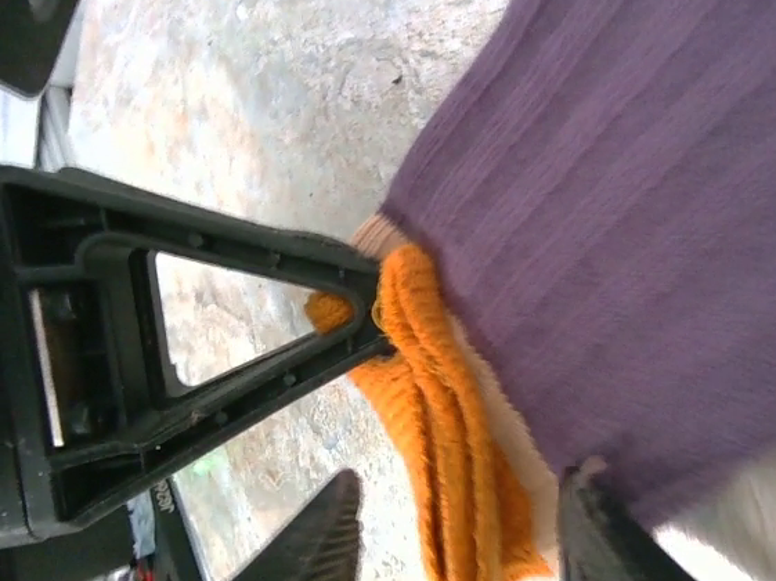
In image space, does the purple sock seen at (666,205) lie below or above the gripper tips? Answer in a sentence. In the photo, the purple sock seen at (666,205) is above the gripper tips.
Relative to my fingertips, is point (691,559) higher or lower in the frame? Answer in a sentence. Point (691,559) is lower in the frame.
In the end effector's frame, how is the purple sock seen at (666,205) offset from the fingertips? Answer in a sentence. In the gripper's frame, the offset from the fingertips to the purple sock seen at (666,205) is 3.5 cm right, 4.7 cm up and 2.0 cm forward.
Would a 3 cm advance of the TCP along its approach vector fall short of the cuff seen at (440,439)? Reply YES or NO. NO.
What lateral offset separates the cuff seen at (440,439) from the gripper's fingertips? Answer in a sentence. The horizontal offset in the image from the tool tip to the cuff seen at (440,439) is 0.4 cm left.
